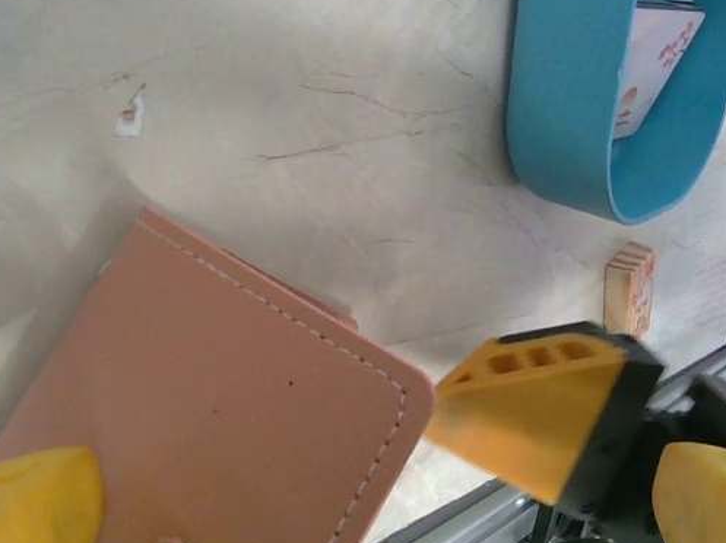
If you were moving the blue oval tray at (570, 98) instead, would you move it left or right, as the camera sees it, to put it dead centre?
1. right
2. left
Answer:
2
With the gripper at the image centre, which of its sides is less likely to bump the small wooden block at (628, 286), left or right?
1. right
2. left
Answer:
2
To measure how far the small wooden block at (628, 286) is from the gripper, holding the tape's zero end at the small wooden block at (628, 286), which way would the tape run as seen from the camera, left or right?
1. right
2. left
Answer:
2
